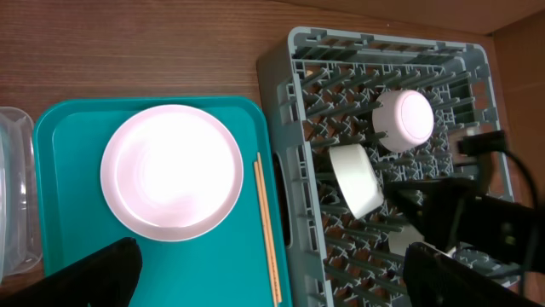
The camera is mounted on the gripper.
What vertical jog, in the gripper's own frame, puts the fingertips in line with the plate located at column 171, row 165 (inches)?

down 5 in

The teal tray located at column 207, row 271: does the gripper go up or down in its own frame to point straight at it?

down

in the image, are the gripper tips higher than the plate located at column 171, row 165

no

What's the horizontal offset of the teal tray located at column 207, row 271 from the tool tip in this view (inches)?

left 4 in

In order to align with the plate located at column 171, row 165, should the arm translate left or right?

left

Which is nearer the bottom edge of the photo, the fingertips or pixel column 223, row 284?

pixel column 223, row 284

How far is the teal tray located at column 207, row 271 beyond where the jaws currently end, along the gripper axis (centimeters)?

21 cm

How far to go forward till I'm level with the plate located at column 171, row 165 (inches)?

11 in

